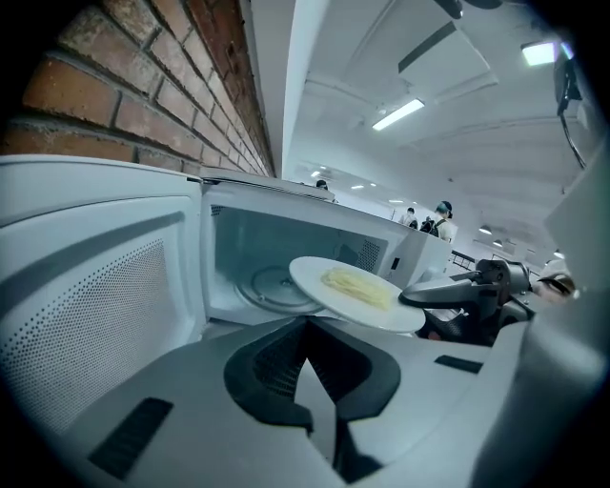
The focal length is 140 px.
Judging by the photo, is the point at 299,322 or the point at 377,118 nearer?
the point at 299,322

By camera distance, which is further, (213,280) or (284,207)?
(213,280)

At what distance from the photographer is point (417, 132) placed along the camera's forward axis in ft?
6.64

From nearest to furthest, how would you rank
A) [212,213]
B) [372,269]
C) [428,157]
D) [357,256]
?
1. [212,213]
2. [372,269]
3. [357,256]
4. [428,157]

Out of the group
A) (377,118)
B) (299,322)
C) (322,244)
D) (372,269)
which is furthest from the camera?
(377,118)

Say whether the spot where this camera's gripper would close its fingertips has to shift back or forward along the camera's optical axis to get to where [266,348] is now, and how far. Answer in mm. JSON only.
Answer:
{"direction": "back", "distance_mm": 47}

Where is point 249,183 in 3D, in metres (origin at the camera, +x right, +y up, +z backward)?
(-0.072, 0.080, -0.172)

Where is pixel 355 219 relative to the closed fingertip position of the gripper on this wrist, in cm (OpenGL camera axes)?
(6.5, 9.0, -9.2)

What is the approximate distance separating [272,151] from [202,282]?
1374 mm

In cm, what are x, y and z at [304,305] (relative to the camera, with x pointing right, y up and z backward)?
(-0.1, -13.0, -29.5)

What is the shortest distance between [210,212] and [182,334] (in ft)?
0.57

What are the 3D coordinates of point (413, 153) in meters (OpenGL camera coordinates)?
(2.658, 2.240, -2.698)

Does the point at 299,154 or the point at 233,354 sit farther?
the point at 299,154

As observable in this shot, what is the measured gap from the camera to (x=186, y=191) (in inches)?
4.94

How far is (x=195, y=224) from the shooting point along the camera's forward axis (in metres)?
0.16

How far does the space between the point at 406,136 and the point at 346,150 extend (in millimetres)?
1411

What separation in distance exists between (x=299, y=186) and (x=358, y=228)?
0.10 meters

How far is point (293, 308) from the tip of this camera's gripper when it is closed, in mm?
187

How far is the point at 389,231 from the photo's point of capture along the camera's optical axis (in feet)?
0.70

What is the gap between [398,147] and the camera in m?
2.68

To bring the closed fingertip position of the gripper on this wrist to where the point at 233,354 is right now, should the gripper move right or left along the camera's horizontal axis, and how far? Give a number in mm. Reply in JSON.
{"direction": "left", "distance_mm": 42}

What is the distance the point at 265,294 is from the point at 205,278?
0.430ft

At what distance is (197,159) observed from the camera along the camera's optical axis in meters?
0.27

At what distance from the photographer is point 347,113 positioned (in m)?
2.19

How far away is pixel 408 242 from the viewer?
0.731ft

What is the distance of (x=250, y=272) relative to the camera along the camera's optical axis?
0.37 m

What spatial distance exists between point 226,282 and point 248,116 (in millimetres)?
687
